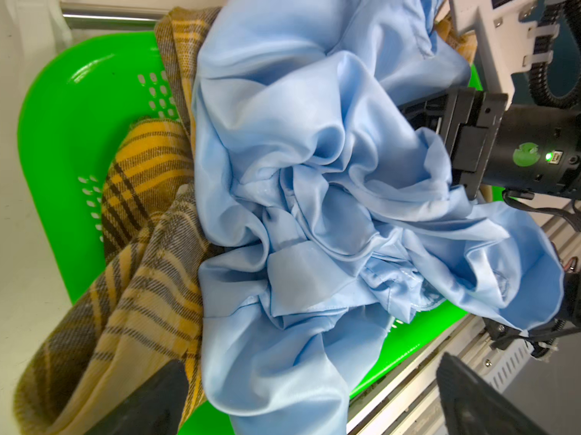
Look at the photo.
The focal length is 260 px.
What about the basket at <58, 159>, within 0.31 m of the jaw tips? Yes.
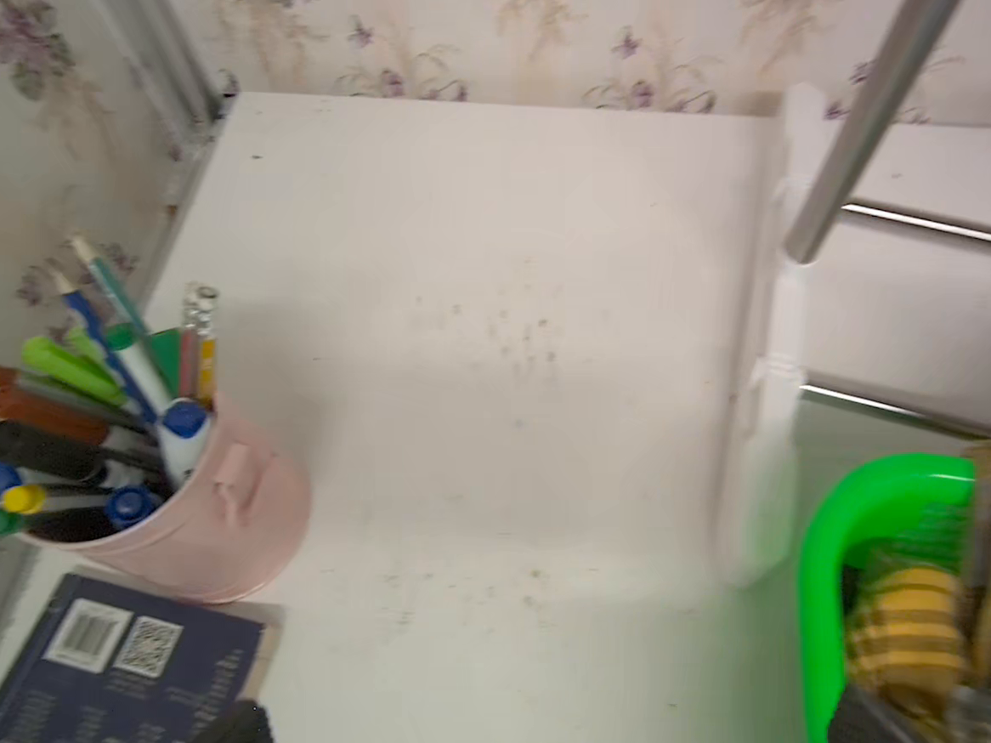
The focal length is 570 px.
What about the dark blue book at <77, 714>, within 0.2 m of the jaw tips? No.
